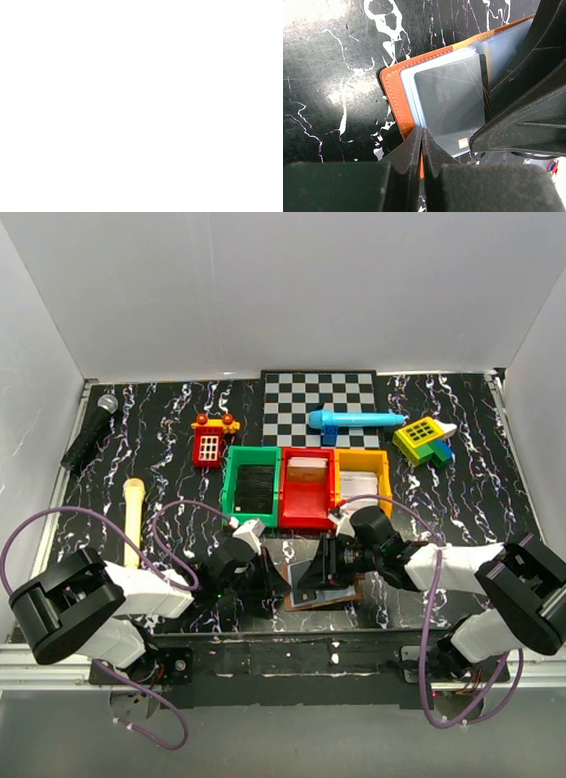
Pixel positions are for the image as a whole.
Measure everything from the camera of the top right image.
Q1. The grey card located at [450, 108] — depth?
a. 70 millimetres b. 148 millimetres c. 666 millimetres d. 314 millimetres
A1. b. 148 millimetres

Q2. How far into the scene is the card holder located at [392, 89], counting from the camera?
a. 254 millimetres b. 126 millimetres c. 179 millimetres d. 89 millimetres
A2. b. 126 millimetres

Q3. Which of pixel [405, 66] and pixel [306, 85] is the camera farther from?
a. pixel [405, 66] b. pixel [306, 85]
A3. a. pixel [405, 66]

Q4. Between pixel [468, 110] and pixel [469, 28], which is nearer the lens?
a. pixel [468, 110] b. pixel [469, 28]
A4. a. pixel [468, 110]

Q5. Find the depth of pixel [461, 106].
a. 69 millimetres b. 149 millimetres
A5. b. 149 millimetres

